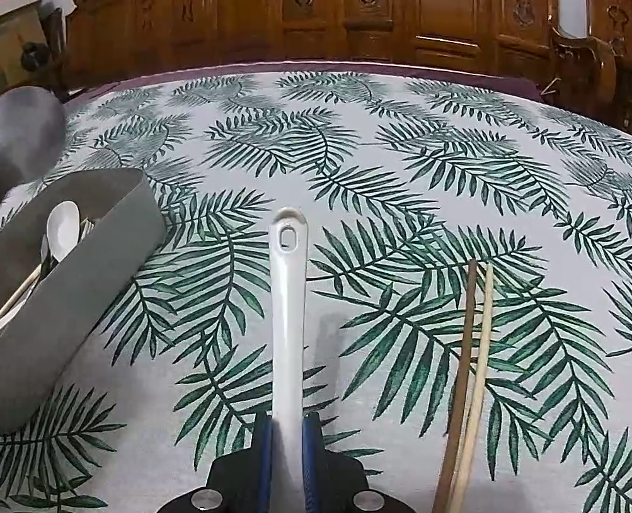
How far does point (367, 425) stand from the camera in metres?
0.166

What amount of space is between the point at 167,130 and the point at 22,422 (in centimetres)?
41.7

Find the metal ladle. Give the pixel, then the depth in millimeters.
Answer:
(21,126), 116 millimeters

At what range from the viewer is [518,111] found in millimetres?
479

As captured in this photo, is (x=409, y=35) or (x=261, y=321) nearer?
(x=261, y=321)

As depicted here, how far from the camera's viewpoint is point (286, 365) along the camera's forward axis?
13.5 cm

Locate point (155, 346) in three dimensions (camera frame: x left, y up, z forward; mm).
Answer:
(93, -50, 209)

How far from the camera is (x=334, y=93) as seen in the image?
1.707ft

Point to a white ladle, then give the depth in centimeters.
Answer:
(287,296), 14.8 centimeters

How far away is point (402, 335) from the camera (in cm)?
20.3

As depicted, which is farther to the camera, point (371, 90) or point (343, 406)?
point (371, 90)

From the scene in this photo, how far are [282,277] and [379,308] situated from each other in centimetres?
8.7

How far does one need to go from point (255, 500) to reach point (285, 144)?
0.361 metres

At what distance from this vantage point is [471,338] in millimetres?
195

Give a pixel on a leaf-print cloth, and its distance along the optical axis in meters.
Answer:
(415,157), 0.359 meters

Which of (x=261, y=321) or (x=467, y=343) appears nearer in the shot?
(x=467, y=343)

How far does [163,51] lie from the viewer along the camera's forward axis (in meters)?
1.380

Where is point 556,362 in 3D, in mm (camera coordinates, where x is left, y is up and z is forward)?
(-136, -52, 181)

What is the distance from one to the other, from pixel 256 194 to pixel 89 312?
0.542ft

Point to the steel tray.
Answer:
(87, 283)

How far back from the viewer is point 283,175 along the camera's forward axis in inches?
13.56
